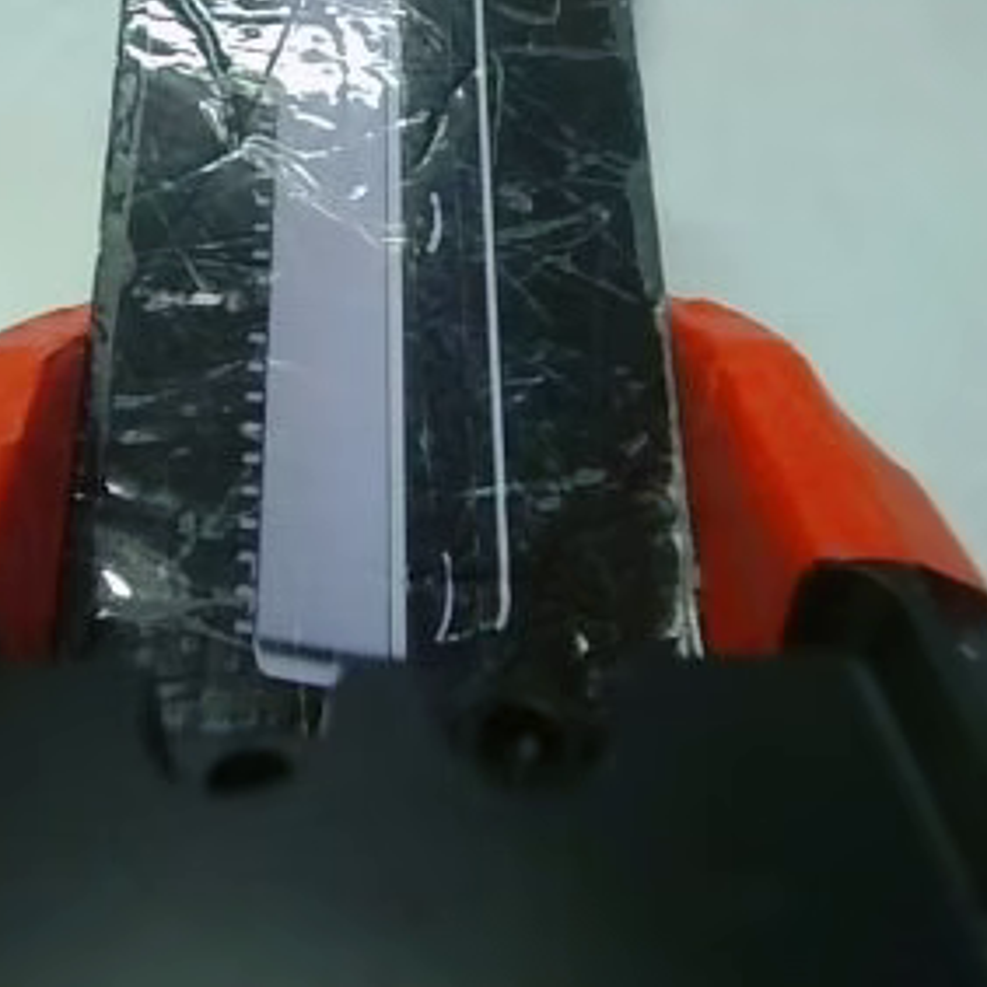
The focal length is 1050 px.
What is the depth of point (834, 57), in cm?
24.2
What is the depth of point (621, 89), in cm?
12.2
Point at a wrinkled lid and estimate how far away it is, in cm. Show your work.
Pixel: (383, 218)
Edge pixels: (98, 270), (653, 226)
Size in the image = sqrt((653 - 98)^2 + (270 - 226)^2) = 557 px
Actual size ≈ 6.1 cm
Depth = focal length * actual size / size in the image = 1050 * 6.1 / 557 = 11.5 cm
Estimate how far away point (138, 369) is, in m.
0.109
